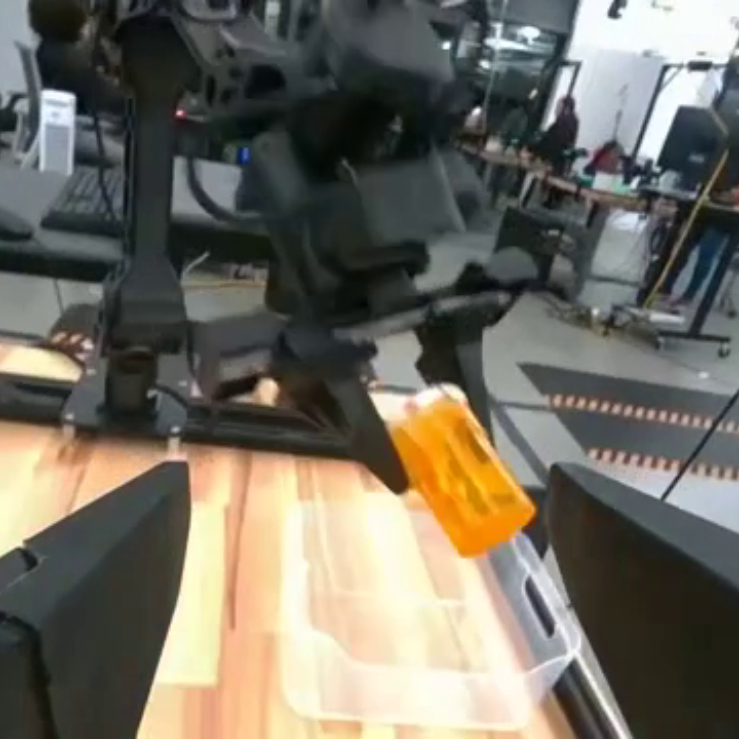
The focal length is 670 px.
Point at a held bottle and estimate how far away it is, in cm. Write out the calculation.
Position in the image: (462, 473)
Opposite edges: (409, 401), (501, 541)
Span in pixels = sqrt((501 - 409)**2 + (541 - 401)**2) = 168 px
True span ~ 7.2 cm
Distance from the camera = focal length * true span / span in pixels = 670 * 7.2 / 168 = 28.7 cm
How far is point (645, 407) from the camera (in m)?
3.292
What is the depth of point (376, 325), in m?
0.332
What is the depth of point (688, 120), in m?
3.712
